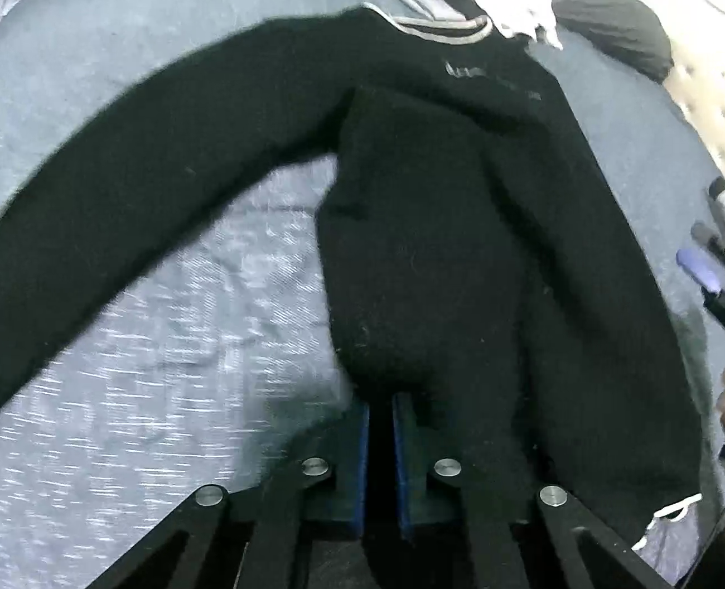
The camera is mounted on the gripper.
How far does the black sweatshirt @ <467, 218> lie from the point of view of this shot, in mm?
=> 209 millimeters.
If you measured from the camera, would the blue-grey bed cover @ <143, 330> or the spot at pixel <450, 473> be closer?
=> The spot at pixel <450, 473>.
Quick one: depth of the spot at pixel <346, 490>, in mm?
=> 65 millimeters.
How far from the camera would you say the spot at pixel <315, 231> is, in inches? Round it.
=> 8 inches.
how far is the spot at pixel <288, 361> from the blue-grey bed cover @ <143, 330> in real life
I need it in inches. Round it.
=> 3 inches.
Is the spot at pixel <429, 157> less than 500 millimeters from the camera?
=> Yes.
